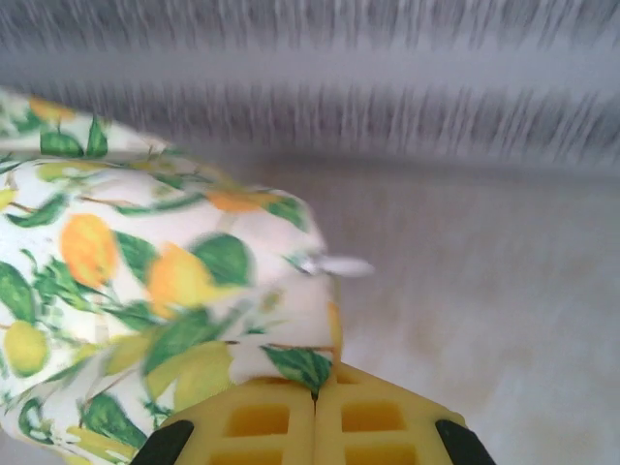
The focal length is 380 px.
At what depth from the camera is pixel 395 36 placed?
369 millimetres

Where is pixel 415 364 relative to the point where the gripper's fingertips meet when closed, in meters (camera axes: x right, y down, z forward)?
(0.097, 0.084, 0.260)

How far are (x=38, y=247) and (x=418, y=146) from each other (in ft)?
1.39

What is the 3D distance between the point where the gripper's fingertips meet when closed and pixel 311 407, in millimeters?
26

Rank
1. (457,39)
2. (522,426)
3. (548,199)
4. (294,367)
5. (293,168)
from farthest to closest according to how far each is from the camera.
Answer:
(293,168)
(548,199)
(457,39)
(522,426)
(294,367)

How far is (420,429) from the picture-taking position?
0.06 meters

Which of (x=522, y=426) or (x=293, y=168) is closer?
(x=522, y=426)

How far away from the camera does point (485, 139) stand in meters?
0.44

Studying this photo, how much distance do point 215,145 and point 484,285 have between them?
0.39m

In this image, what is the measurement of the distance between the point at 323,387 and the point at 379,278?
344 mm

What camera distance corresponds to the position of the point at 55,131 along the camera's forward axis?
0.638 ft

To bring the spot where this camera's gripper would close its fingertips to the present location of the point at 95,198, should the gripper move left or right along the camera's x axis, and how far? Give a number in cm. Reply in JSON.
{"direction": "left", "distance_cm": 6.9}

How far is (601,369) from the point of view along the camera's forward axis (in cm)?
33.1

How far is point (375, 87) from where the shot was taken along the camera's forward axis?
0.42 meters

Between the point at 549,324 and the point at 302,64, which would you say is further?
the point at 302,64

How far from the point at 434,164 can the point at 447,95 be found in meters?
0.10

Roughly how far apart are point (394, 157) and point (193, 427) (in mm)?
464

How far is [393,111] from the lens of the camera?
0.44 metres

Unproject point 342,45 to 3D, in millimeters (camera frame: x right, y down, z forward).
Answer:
(33, -196, 387)

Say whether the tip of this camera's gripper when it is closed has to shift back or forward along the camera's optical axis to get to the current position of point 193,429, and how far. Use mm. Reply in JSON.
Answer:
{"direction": "back", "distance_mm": 32}

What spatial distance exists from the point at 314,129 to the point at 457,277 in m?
0.25

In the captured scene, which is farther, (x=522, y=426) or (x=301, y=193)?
(x=301, y=193)

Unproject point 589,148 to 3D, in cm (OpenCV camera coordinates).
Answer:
(31.0, -9.8, 41.8)

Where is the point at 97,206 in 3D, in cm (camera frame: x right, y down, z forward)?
(-6.7, -0.9, 11.9)

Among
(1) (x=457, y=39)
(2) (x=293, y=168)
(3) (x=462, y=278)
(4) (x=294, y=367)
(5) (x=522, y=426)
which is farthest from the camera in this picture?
(2) (x=293, y=168)

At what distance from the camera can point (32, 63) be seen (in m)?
0.49

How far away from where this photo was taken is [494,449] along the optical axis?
30.6 cm
